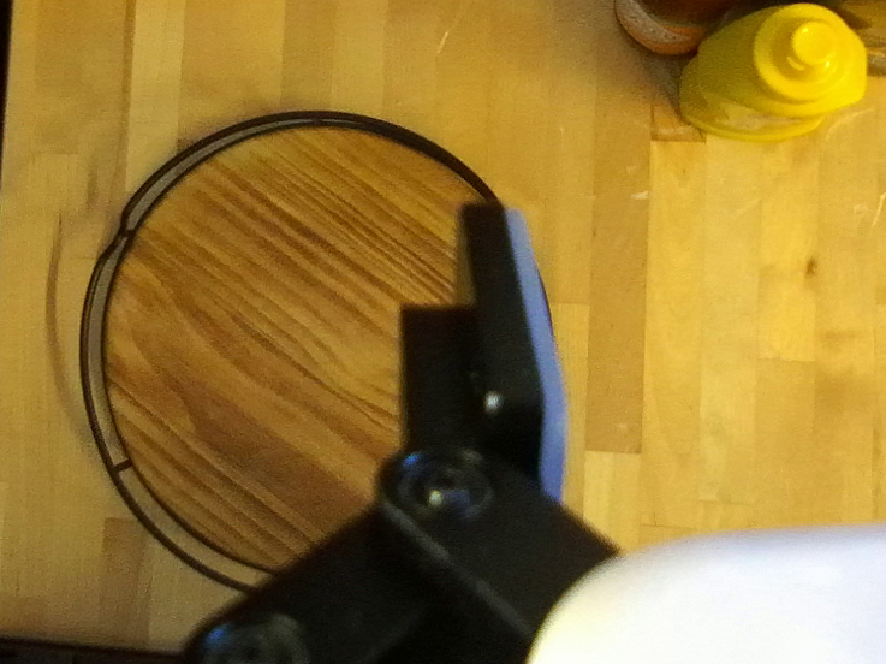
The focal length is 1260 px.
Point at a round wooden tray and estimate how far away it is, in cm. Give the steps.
Pixel: (286, 237)
Opposite edges: (167, 543), (346, 114)
Size in pixels = sqrt((346 - 167)^2 + (543 - 114)^2) = 465 px
Real size: about 24.0 cm
Distance = focal length * real size / size in pixels = 1260 * 24.0 / 465 = 65.0 cm
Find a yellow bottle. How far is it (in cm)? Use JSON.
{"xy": [776, 70], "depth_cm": 51.7}
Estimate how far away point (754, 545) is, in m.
0.08
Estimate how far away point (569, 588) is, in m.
0.09
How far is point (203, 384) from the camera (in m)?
0.65
